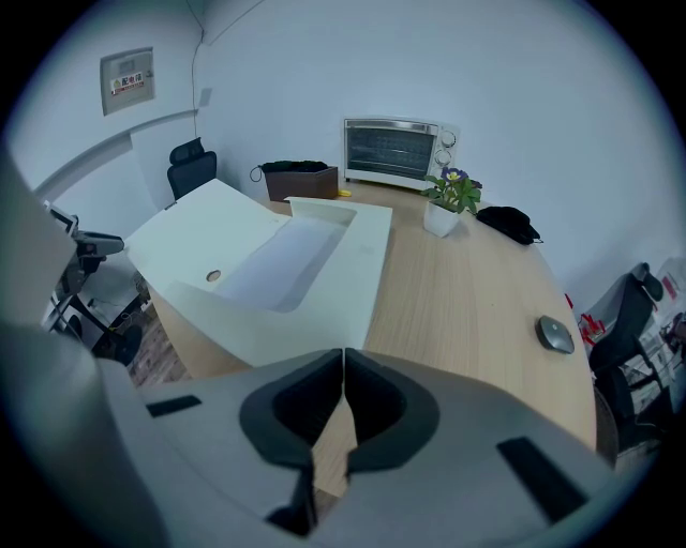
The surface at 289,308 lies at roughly 20 cm from the camera.
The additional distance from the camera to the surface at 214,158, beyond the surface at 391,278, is 71 cm.
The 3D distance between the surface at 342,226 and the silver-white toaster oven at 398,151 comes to 42 cm.
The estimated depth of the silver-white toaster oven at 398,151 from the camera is 49 cm.
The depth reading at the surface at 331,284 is 15 cm.
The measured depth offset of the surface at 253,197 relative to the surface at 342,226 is 105 cm.
